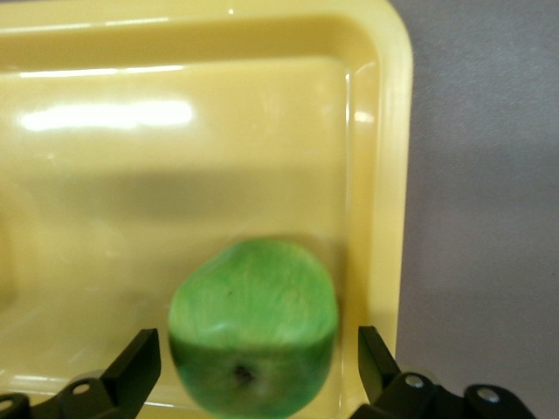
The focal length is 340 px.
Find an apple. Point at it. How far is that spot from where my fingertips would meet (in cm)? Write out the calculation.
Where the fingertips would meet: at (259, 333), depth ≈ 16.4 cm
Apple: at (253, 336), depth ≈ 13.0 cm
Forward = object depth - fingertip depth = 13.0 - 16.4 = -3.4 cm
Right of the fingertips ≈ 0.0 cm
Down from the fingertips ≈ -1.1 cm
Distance = √(forward² + right² + down²) = √((-3.4)² + 0.0² + (-1.1)²) = 3.6 cm
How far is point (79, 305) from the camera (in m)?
0.22
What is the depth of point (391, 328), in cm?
16.0
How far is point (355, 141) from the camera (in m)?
0.17
